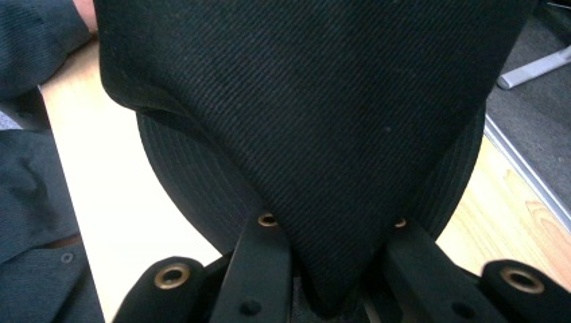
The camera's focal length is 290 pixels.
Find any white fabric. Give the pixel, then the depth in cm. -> I don't see the white fabric anywhere in the frame.
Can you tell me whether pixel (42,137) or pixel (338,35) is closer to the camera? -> pixel (338,35)
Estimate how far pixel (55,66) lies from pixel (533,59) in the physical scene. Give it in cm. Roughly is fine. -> 177 centimetres
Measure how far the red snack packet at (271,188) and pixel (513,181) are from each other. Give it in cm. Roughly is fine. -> I can't answer that: there isn't a red snack packet in the photo.
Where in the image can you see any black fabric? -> (317,106)
